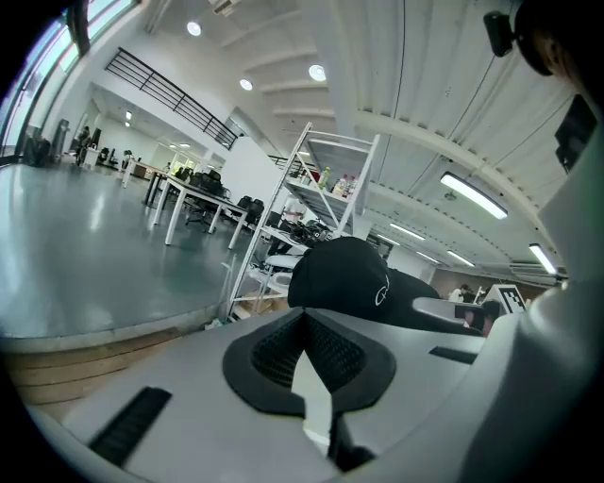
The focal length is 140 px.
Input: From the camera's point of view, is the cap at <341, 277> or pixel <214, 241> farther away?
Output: Pixel <214, 241>.
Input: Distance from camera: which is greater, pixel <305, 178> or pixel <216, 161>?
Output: Pixel <216, 161>.
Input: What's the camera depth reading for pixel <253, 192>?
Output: About 5.01m.
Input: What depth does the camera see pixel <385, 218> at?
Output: About 4.70m.
